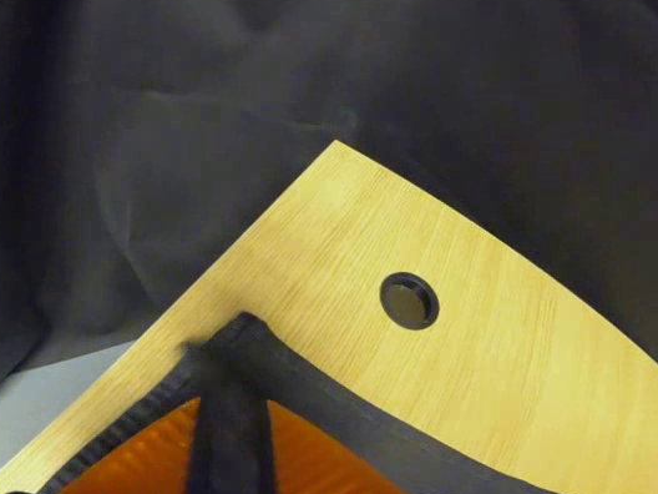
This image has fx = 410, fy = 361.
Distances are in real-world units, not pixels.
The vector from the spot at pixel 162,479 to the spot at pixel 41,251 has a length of 0.602 m.
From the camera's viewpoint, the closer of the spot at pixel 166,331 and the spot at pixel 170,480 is the spot at pixel 170,480.
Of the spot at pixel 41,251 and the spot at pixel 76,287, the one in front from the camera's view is the spot at pixel 41,251.
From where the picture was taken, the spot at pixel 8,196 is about 0.400 m away.
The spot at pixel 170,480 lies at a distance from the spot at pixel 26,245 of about 0.586 m.
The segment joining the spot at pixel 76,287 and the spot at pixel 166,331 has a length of 0.494 m.
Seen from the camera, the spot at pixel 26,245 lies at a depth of 0.487 m.
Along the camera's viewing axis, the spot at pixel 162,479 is 0.086 m out.
